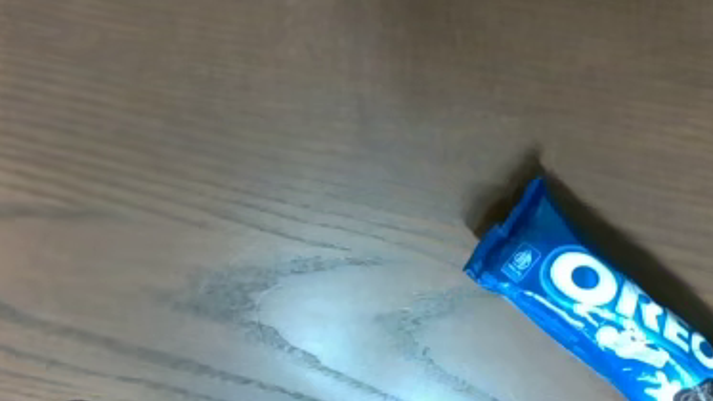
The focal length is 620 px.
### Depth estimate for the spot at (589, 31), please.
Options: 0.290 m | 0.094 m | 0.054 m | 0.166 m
0.290 m

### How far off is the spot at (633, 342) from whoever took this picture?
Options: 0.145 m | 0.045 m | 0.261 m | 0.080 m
0.261 m

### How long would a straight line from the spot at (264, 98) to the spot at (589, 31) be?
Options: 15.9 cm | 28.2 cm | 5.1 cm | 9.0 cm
15.9 cm

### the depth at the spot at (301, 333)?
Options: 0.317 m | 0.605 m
0.317 m

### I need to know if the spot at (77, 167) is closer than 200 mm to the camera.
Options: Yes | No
No

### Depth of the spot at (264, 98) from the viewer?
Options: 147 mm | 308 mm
308 mm

